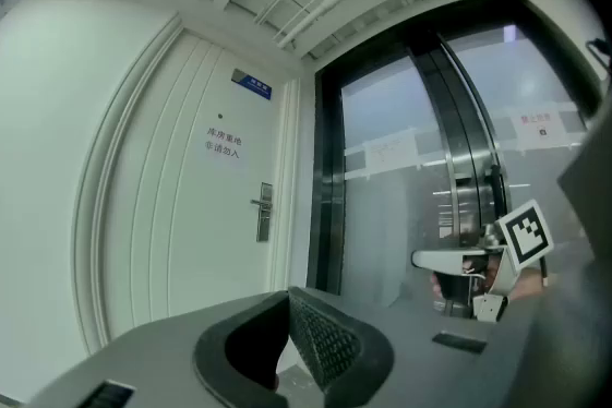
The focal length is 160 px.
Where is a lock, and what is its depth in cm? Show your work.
Pixel: (263, 212)
Endpoints: (261, 182), (261, 241)
Size in pixels = 241 - 182 = 59 px
True size ≈ 34.4 cm
Distance from the camera = focal length · true size / size in pixels = 160 · 34.4 / 59 = 93.3 cm
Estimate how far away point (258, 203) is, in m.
0.868
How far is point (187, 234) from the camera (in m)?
0.665
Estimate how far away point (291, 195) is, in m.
1.027
